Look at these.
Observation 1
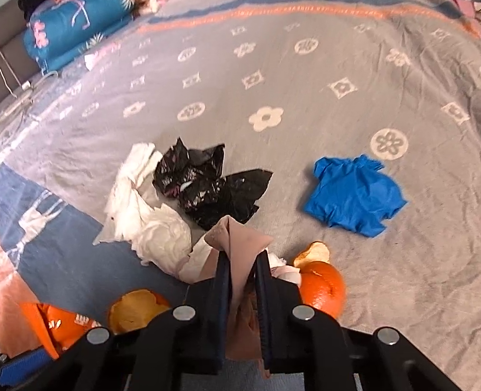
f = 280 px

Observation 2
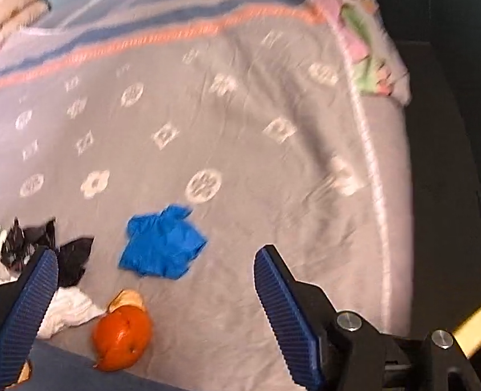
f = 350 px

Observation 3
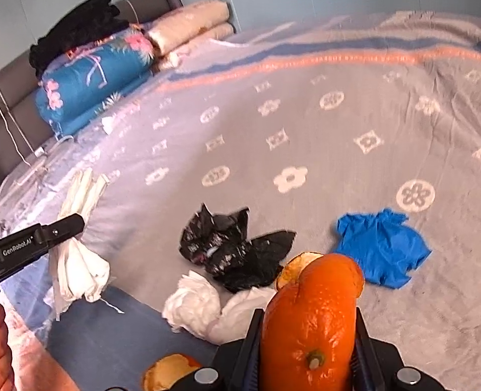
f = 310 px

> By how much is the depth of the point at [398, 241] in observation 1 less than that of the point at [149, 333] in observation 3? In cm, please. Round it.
8 cm
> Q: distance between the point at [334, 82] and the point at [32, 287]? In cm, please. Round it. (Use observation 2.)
44 cm
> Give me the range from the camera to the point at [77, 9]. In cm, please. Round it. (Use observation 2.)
140 cm
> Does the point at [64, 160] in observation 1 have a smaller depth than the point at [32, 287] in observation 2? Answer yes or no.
no
